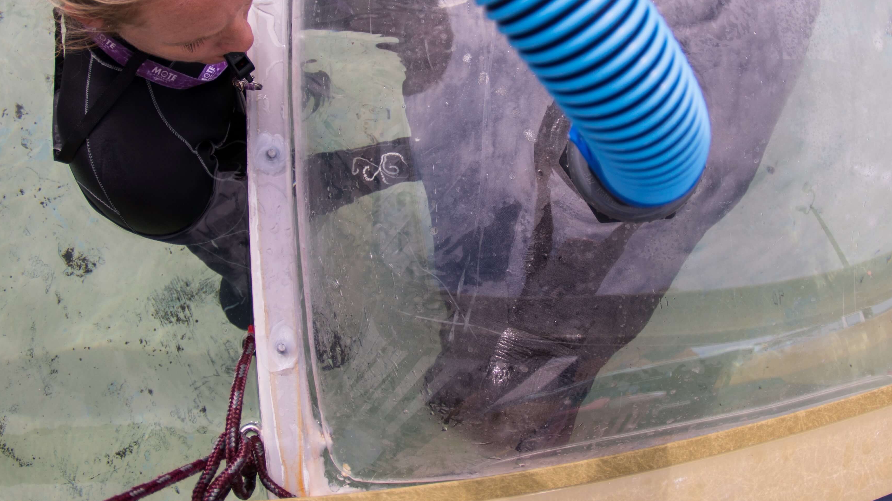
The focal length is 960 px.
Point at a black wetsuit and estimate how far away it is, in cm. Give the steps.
Location: (164, 160)
Edge pixels: (66, 55), (247, 297)
Size in the image = sqrt((247 - 66)**2 + (297 - 55)**2) = 302 px
Physical size ~ 39.1 cm
Distance = focal length * physical size / size in the image = 960 * 39.1 / 302 = 124.3 cm
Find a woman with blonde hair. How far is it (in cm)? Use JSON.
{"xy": [146, 30], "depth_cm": 108.8}
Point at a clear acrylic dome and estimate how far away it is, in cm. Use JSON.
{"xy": [497, 207], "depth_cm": 110.2}
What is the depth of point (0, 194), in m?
1.772
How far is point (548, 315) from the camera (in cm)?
111.7
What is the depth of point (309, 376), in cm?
115.8
